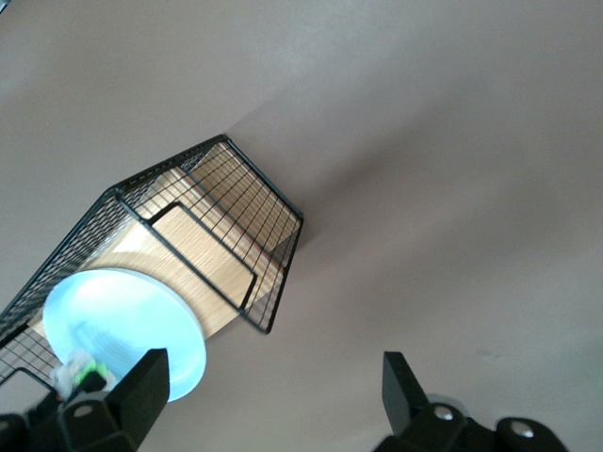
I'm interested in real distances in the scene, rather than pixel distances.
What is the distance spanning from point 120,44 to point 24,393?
0.70 meters

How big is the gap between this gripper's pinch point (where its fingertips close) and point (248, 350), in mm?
487

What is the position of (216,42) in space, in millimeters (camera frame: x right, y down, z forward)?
(-104, -219, 430)

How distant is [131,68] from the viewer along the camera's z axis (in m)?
0.45

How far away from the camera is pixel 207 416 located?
701 millimetres

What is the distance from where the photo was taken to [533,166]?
0.45 meters

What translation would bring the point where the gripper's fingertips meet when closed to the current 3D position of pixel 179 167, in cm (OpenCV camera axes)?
(-10.7, -11.7, 18.1)

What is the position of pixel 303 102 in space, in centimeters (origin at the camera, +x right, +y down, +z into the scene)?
(0.0, -15.4, 44.7)

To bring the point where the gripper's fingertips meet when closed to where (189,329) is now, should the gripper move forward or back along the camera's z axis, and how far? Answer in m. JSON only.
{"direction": "forward", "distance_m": 0.230}

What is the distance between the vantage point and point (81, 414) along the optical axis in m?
0.10

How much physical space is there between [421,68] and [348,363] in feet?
1.50

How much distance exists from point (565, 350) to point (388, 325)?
0.889 feet

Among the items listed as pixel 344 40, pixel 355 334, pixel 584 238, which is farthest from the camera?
pixel 355 334

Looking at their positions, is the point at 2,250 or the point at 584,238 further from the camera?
the point at 2,250

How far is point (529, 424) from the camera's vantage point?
9.6 cm

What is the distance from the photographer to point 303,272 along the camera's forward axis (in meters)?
0.55

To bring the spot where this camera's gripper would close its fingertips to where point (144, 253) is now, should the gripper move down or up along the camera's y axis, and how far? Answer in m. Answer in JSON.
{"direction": "up", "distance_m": 0.033}

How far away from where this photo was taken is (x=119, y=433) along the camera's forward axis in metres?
0.09

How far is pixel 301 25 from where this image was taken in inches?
16.27

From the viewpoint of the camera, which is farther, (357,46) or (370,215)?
(370,215)

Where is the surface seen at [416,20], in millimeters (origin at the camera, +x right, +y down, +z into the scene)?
(124, -228, 397)

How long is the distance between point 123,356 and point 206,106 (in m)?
0.32

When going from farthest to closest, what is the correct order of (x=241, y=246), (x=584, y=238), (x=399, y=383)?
(x=584, y=238) > (x=241, y=246) > (x=399, y=383)

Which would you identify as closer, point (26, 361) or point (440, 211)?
point (440, 211)

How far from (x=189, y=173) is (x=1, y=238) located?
44.4 centimetres

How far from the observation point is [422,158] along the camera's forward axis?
0.46m

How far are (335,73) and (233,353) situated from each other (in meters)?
0.47
